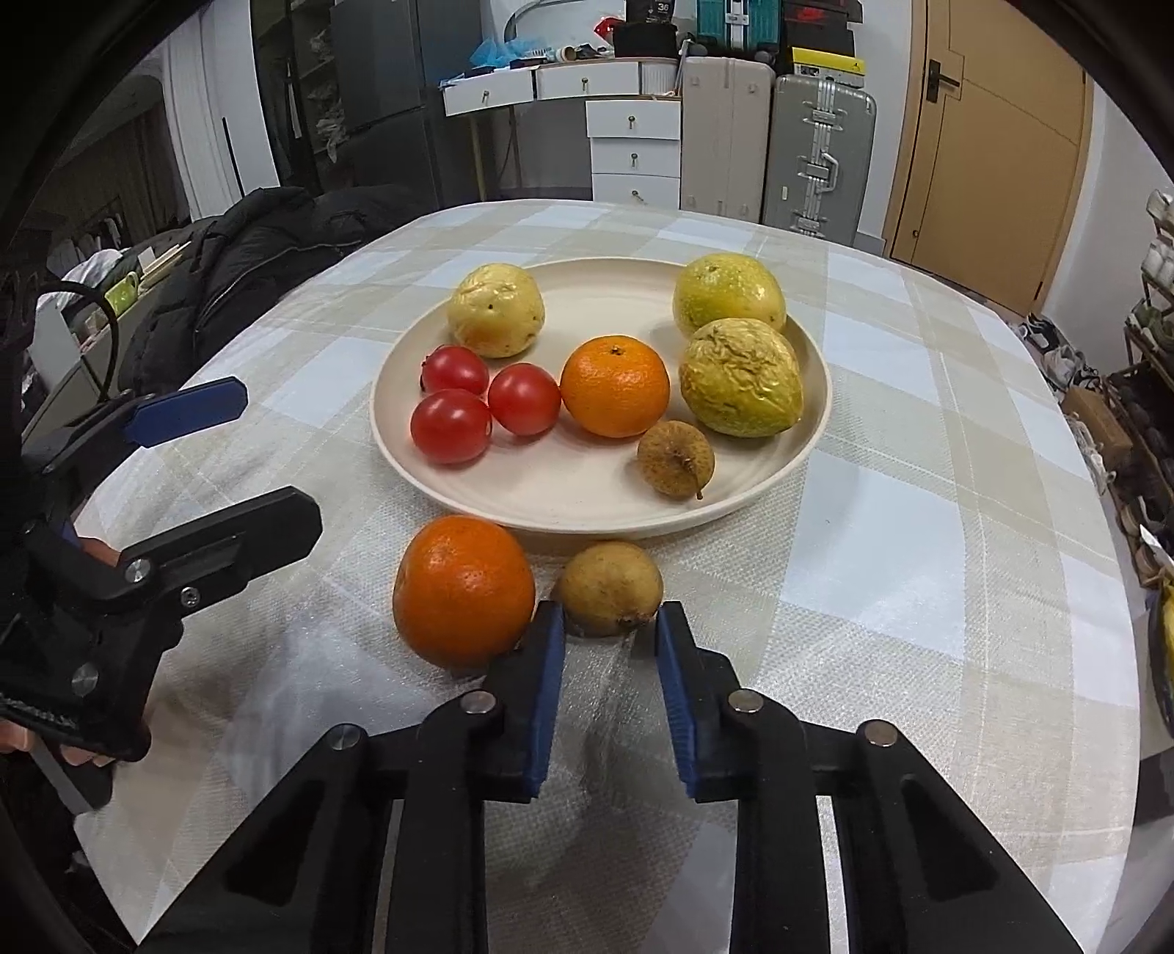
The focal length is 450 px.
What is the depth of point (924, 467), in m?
0.209
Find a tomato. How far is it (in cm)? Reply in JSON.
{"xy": [523, 395], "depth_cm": 19.5}
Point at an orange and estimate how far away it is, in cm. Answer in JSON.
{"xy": [613, 385], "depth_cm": 18.9}
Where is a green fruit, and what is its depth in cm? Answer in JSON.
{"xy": [739, 369], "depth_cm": 17.8}
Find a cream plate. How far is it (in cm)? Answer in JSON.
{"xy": [564, 481], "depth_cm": 20.0}
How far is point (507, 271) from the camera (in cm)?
22.7
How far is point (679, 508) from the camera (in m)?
0.188
